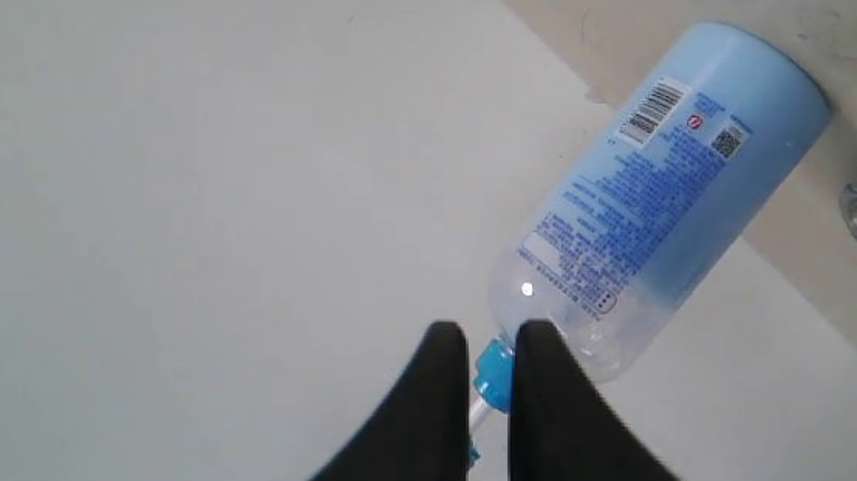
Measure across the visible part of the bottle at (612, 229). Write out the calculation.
Real size: about 8.4 cm
Edges: (559, 185), (691, 295)
Size in pixels = sqrt((691 - 559)^2 + (295 - 185)^2) = 172 px
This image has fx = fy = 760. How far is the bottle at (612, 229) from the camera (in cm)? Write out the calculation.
Distance = focal length * real size / size in pixels = 760 * 8.4 / 172 = 37.1 cm
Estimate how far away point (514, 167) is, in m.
0.68
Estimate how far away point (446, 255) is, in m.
0.67
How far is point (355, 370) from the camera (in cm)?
65.5
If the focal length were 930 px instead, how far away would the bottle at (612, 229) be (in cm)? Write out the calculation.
Distance = focal length * real size / size in pixels = 930 * 8.4 / 172 = 45.4 cm
